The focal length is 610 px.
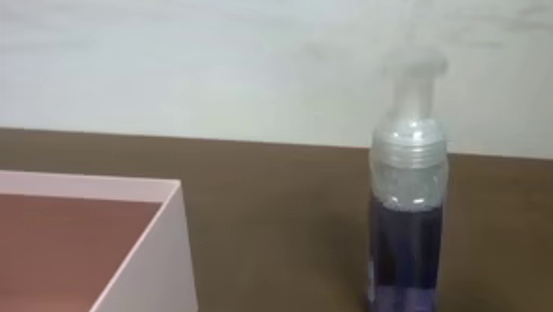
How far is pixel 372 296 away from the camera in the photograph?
36.6cm

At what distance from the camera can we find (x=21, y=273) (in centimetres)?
40.9

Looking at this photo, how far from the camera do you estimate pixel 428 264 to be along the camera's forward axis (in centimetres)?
34.3

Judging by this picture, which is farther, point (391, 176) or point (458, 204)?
point (458, 204)

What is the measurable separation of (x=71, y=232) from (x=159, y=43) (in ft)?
0.97

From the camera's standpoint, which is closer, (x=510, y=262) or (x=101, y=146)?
(x=510, y=262)

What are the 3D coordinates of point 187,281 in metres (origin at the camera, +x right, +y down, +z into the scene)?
(-0.052, 0.076, 0.375)

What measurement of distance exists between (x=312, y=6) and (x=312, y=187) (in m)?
0.17

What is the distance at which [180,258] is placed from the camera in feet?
1.17

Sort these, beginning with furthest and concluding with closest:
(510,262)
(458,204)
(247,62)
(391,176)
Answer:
(247,62), (458,204), (510,262), (391,176)

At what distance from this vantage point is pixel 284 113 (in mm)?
635

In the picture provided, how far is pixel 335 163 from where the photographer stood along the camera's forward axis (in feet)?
1.95

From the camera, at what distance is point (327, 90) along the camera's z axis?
0.62 meters

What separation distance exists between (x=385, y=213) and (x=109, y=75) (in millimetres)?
411

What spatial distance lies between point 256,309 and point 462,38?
1.103ft

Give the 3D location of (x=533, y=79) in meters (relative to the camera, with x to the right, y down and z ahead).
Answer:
(0.252, -0.076, 0.570)

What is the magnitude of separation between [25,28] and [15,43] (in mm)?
20

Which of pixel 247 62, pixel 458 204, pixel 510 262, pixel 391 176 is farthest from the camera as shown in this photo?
pixel 247 62

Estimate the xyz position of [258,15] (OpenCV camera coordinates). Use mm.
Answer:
(-13, -133, 604)

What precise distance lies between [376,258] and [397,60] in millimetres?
290

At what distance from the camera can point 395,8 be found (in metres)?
0.57

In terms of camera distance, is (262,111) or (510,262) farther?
(262,111)

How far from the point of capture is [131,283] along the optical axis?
0.946ft
